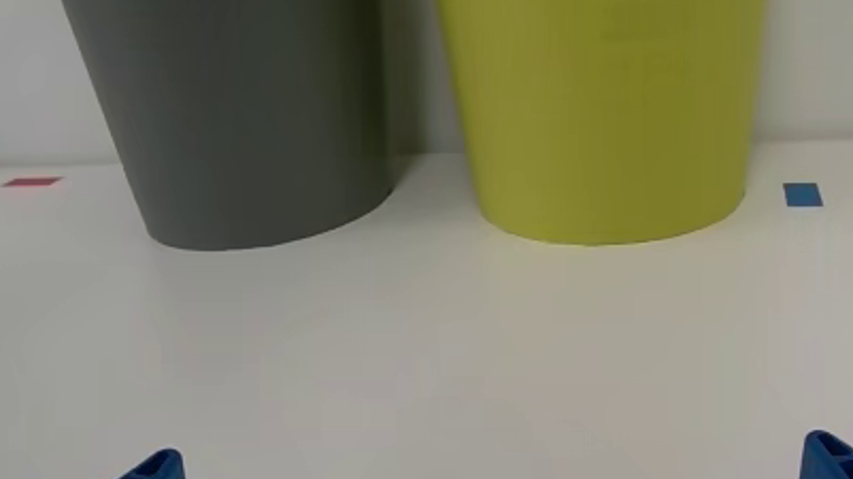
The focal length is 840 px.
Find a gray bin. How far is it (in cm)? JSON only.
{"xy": [226, 11], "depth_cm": 42.1}
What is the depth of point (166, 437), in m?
0.31
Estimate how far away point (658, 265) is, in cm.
41.0
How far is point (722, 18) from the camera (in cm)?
40.0
